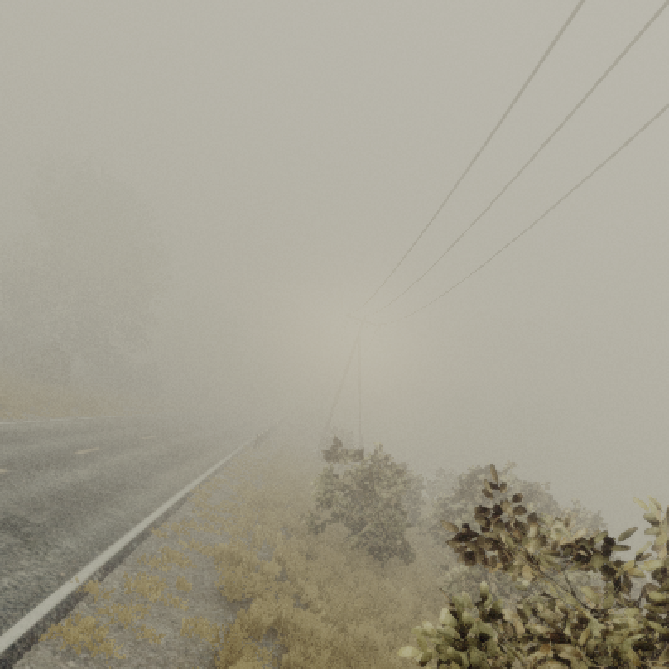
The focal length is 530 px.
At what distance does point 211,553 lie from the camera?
35.7 feet

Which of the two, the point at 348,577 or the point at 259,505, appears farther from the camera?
the point at 259,505

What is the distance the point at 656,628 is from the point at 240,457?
2634 cm

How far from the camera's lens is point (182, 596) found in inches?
333

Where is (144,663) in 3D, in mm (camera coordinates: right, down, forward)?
(-2402, 4164, 6198)

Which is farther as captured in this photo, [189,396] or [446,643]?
[189,396]

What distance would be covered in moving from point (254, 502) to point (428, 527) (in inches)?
238

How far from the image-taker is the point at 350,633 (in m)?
8.81

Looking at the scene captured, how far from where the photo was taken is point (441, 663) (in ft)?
14.9

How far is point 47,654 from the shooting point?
18.6ft

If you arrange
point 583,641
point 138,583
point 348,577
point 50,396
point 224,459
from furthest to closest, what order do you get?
point 50,396 > point 224,459 > point 348,577 > point 138,583 > point 583,641

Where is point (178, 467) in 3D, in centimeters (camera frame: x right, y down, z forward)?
(-583, 500, 1880)

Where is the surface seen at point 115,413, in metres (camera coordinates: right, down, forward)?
(-13.62, 4.98, 31.32)

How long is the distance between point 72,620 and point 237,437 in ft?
102

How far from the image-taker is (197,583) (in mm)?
9231

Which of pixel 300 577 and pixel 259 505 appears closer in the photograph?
pixel 300 577

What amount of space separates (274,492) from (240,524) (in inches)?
138

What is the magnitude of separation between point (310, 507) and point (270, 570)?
31.9 ft

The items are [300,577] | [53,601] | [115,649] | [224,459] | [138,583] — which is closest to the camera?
[115,649]
